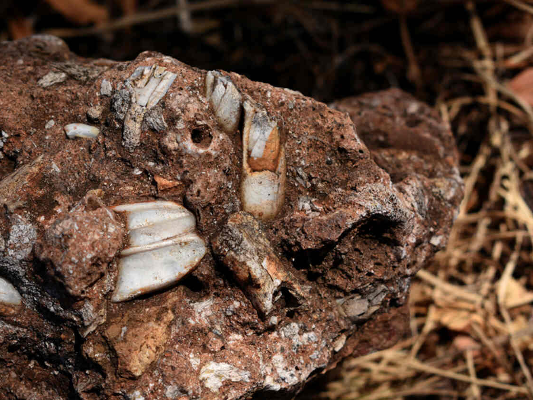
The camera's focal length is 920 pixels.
what is distance of the dead leaf @ [457, 319] to the camera
In millimetres, please. A rough figure will do.
Answer:
Approx. 371 millimetres.
What's farther from the viewpoint: the point at [525, 172] or the point at [61, 344]?
Answer:
The point at [525, 172].
Depth check: which is nearer the camera, the point at [362, 261] or the point at [49, 0]?
Answer:
The point at [362, 261].
